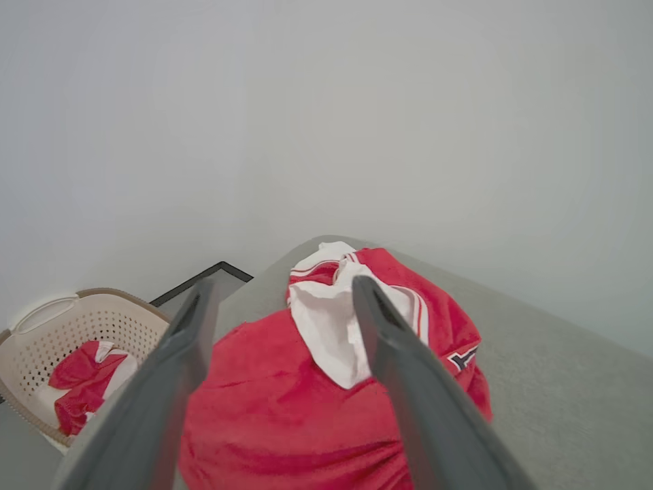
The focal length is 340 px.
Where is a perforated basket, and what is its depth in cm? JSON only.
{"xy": [103, 314], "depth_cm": 68.4}
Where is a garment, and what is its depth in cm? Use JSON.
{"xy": [285, 431], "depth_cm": 24.3}
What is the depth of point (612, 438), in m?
0.282
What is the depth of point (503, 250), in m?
0.598
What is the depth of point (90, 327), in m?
0.682
